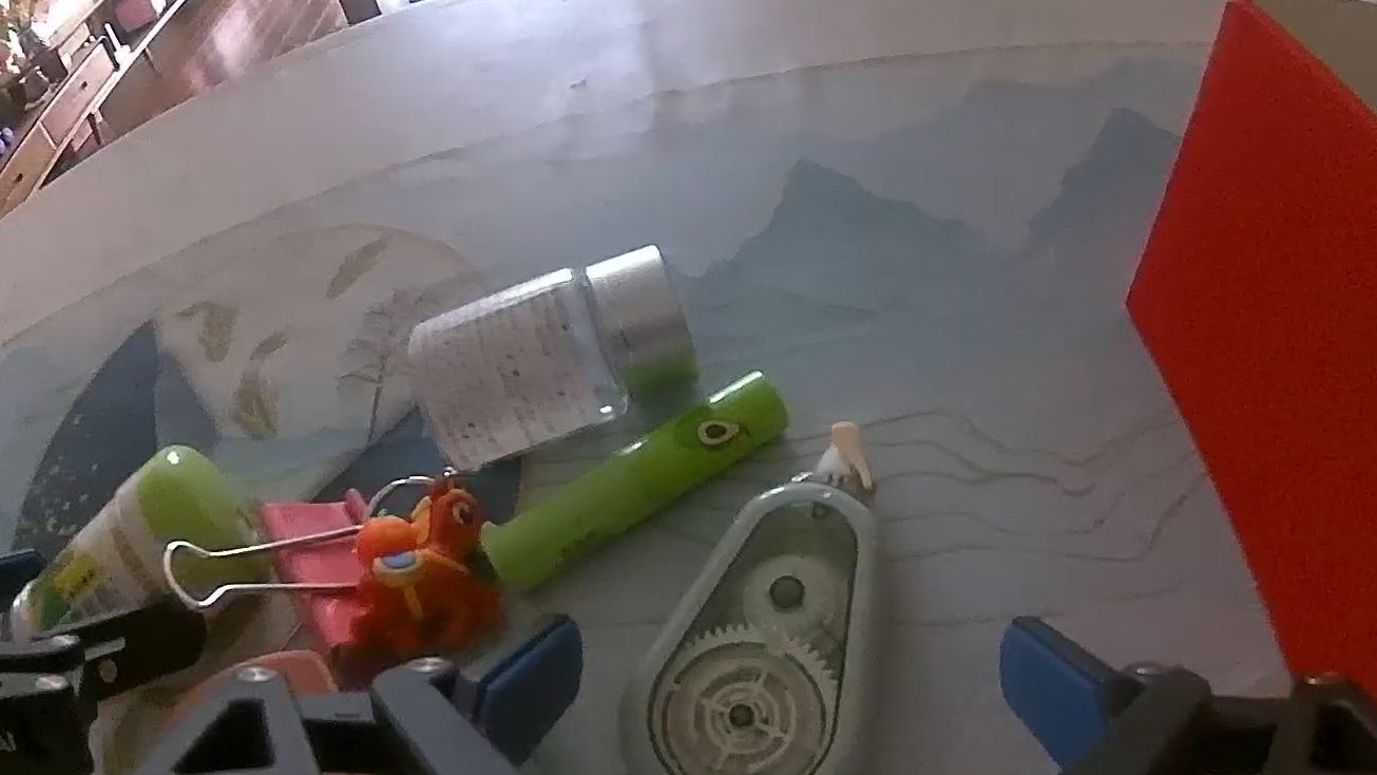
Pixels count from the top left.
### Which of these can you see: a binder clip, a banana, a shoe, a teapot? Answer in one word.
Clip

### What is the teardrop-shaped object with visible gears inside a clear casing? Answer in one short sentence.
It is a correction tape dispenser.

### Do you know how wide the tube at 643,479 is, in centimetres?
1.8 cm

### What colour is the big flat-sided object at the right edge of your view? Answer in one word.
Red

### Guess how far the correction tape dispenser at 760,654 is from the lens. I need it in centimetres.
15.8 cm

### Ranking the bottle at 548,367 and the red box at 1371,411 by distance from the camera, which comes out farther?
the bottle

